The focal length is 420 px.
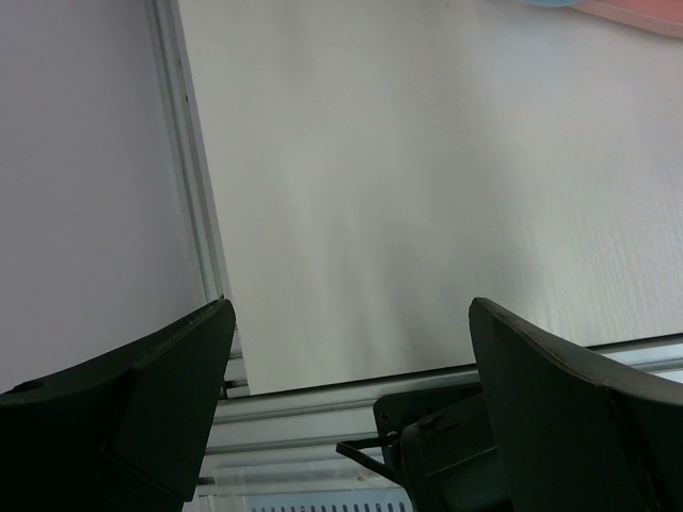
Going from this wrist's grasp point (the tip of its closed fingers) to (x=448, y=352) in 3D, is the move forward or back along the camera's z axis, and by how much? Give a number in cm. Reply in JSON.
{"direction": "forward", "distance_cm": 20.0}

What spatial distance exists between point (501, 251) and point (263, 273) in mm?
221

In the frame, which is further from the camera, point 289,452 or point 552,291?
point 289,452

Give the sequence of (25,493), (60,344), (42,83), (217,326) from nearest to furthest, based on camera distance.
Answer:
(25,493) < (217,326) < (60,344) < (42,83)

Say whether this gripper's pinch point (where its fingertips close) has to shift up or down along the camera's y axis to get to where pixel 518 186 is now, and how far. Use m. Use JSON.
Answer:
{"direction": "up", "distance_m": 0.075}

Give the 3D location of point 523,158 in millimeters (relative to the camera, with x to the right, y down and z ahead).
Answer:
(141, -78, 331)

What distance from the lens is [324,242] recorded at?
0.389m

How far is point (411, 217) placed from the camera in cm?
36.1

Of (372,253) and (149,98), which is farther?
(149,98)

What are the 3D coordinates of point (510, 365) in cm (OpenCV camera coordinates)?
(4.3, 2.9, 10.9)

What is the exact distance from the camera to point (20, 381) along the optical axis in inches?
12.03

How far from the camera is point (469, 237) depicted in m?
0.345

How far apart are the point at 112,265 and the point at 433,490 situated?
34.7 centimetres

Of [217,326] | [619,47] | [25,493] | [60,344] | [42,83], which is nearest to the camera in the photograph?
[25,493]

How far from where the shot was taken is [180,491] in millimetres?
104

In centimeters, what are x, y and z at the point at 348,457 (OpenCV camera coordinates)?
(0.1, 17.3, 35.9)

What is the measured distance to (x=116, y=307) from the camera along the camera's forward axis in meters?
0.392

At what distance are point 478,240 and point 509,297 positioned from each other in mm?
51

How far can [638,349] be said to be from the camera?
301 mm

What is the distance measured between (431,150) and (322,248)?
130mm

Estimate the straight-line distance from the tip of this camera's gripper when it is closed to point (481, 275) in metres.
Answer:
0.221

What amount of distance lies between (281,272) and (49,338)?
19.6 centimetres

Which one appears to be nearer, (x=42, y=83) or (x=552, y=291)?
(x=552, y=291)

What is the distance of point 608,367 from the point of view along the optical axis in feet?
0.277

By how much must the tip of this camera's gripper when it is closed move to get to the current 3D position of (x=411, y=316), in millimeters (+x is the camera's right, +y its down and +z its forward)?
(55, 32, 211)

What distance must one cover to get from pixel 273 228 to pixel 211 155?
10.9cm

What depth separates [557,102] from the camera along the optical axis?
1.059 feet
